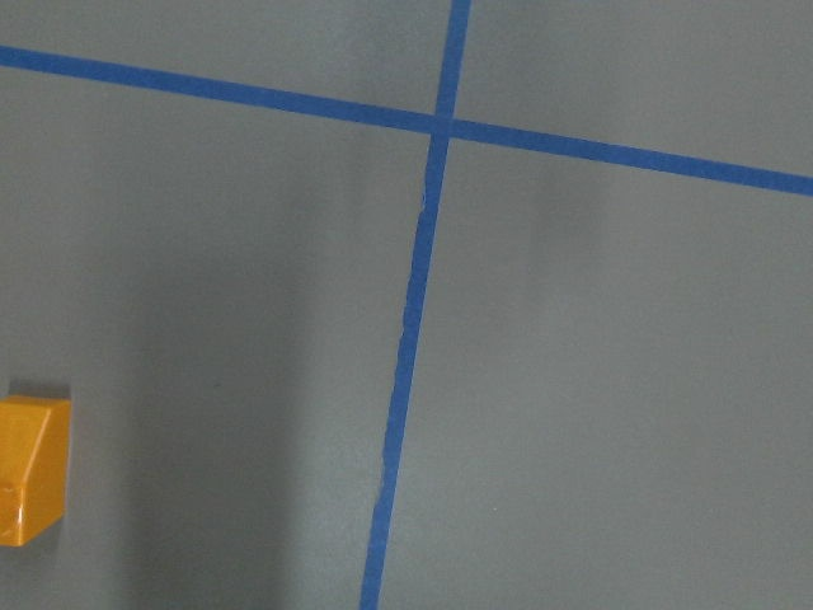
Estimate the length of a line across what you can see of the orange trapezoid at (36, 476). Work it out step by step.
Real size ~ 6.8 cm
Opposite edges: (36, 397), (36, 536)
Size in the image = 536 - 397 = 139 px
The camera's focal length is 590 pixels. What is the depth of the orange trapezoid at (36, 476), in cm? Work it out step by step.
Distance from the camera = focal length * real size / size in the image = 590 * 6.8 / 139 = 28.9 cm
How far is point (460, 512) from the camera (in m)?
0.324
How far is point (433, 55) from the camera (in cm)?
31.0
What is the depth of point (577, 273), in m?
0.320
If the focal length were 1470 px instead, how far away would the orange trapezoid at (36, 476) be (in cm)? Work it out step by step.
Distance from the camera = focal length * real size / size in the image = 1470 * 6.8 / 139 = 71.9 cm
